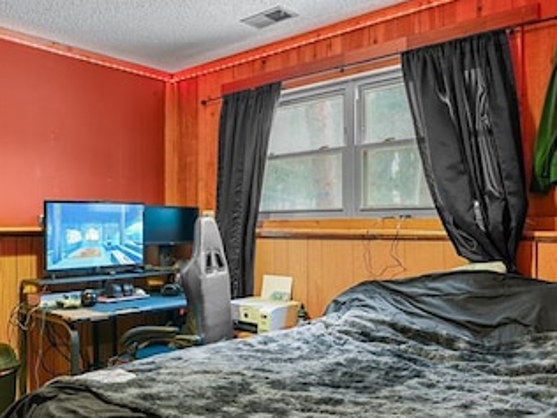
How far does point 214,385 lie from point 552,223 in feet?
6.35

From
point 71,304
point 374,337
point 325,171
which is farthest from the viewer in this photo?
point 325,171

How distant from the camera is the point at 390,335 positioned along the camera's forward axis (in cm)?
239

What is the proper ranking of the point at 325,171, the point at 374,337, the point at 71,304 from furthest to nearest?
the point at 325,171, the point at 71,304, the point at 374,337

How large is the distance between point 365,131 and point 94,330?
2102 mm

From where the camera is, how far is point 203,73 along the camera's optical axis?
426cm

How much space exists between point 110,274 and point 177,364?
1.67 meters

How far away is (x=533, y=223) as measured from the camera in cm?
288

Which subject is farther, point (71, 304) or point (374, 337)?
point (71, 304)

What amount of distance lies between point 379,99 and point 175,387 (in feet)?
7.89

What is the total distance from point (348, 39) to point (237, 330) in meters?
1.93

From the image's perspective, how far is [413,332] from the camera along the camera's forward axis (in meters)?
2.40

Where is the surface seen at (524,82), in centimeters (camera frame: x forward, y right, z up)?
(294, 117, 62)

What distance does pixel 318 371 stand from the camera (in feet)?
6.27

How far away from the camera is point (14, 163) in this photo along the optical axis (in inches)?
130

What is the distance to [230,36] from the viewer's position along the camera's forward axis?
3696mm

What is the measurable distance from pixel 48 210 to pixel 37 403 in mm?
1673

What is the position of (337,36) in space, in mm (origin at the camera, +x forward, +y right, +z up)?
(3592, 347, 1077)

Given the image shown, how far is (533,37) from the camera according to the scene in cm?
293

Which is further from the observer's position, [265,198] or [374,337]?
[265,198]

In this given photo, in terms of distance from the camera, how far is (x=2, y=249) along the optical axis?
3.15 meters

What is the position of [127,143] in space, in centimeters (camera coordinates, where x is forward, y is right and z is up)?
(405, -114, 49)

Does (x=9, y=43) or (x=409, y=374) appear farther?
(x=9, y=43)
